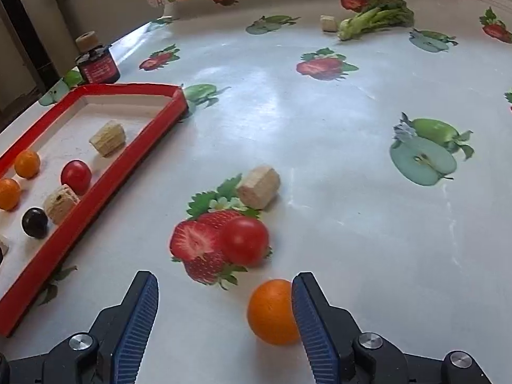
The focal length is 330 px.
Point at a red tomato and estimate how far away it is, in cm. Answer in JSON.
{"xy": [244, 240], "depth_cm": 19.4}
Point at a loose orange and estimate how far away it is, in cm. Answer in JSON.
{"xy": [272, 311], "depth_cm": 15.7}
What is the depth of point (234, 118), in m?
0.32
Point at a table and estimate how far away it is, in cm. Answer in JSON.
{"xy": [346, 149], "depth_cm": 25.7}
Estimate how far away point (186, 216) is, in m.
0.25
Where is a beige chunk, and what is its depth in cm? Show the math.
Position in the image: (258, 187)
Endpoints: (243, 204), (276, 170)
Size in pixels = sqrt((276 - 243)^2 + (204 - 170)^2) = 47 px
True size: about 3.4 cm
Distance from the camera = focal length * true size / size in pixels = 330 * 3.4 / 47 = 23.9 cm
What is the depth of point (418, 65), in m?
0.32
